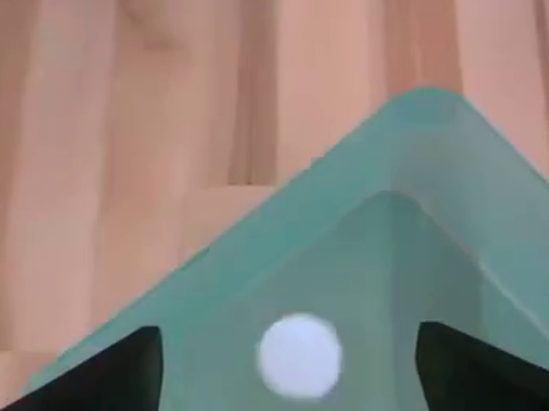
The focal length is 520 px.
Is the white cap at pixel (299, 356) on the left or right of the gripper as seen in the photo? Hmm, right.
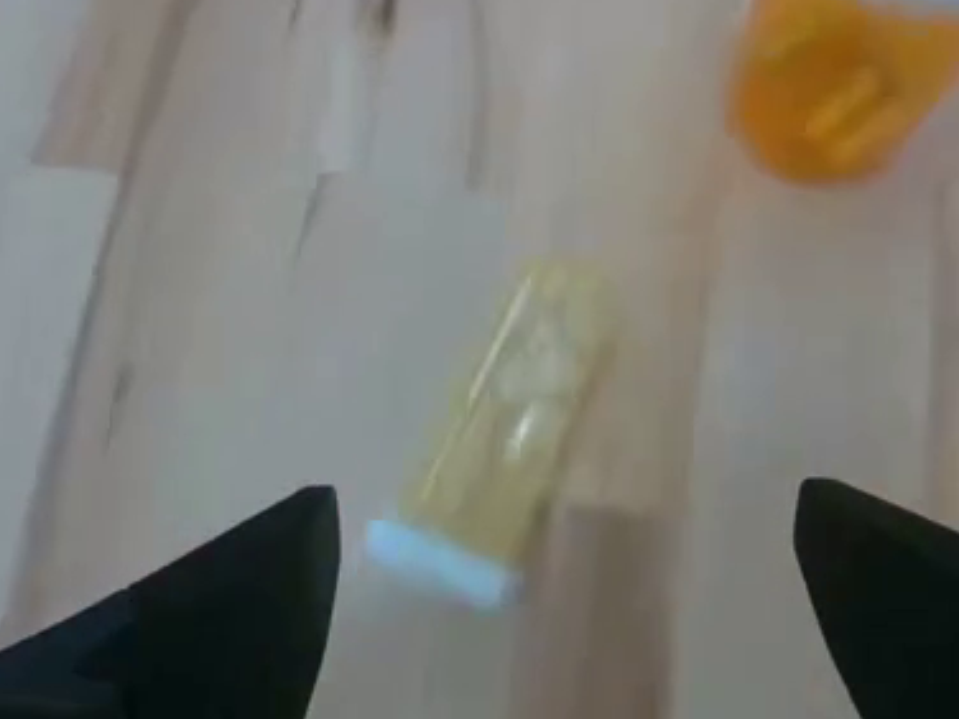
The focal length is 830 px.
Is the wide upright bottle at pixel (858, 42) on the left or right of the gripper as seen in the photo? Hmm, right.
